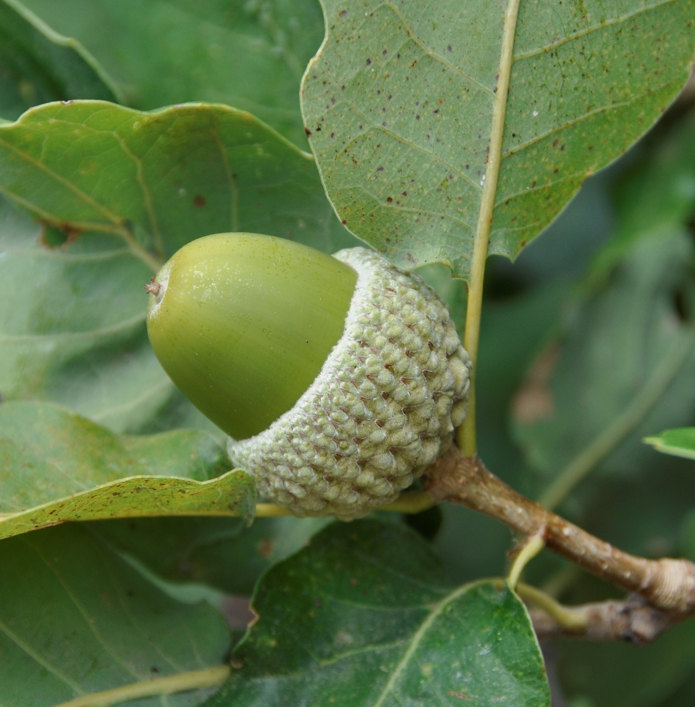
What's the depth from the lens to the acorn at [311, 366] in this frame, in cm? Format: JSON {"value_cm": 9.3}
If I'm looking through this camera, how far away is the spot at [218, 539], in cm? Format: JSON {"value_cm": 11.6}
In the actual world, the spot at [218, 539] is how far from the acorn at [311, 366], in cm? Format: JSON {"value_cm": 3.1}
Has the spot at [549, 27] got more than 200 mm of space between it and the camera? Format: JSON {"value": false}
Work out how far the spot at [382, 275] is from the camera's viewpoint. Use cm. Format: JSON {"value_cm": 9.7}
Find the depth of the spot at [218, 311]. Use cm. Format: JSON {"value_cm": 9.1}
